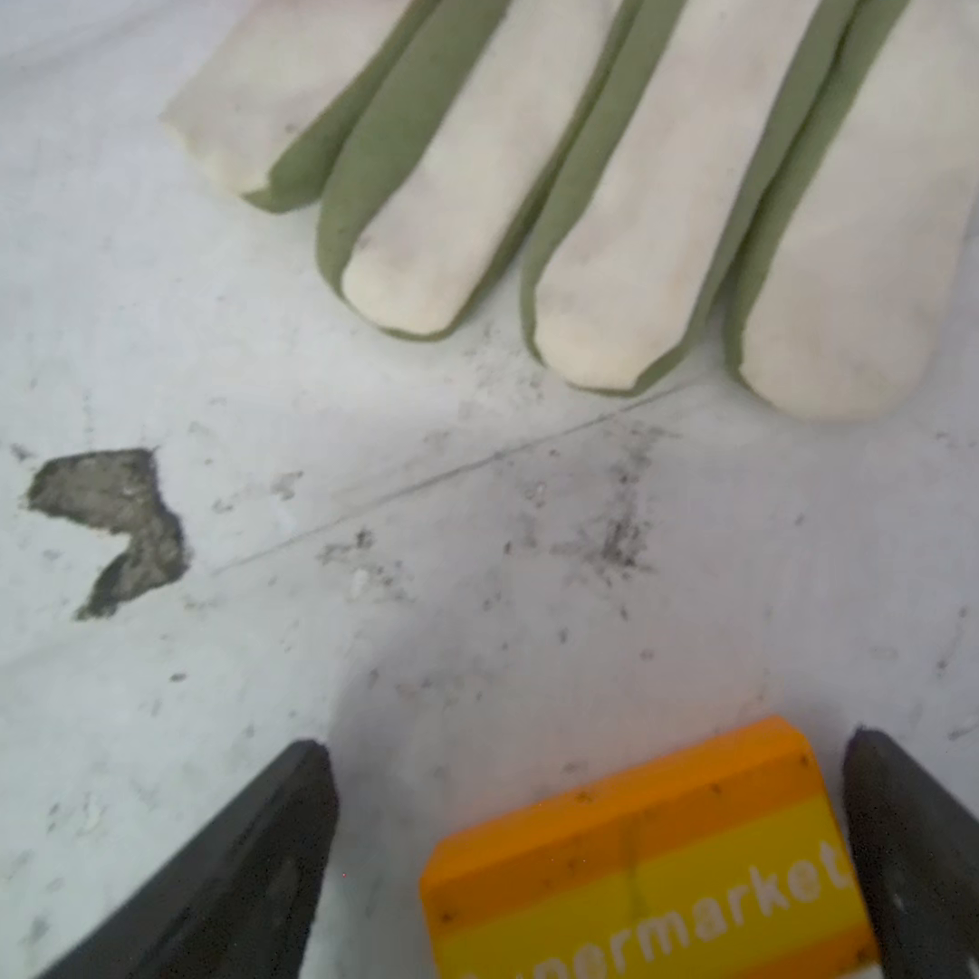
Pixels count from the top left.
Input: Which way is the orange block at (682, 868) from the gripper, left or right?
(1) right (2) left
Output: 1
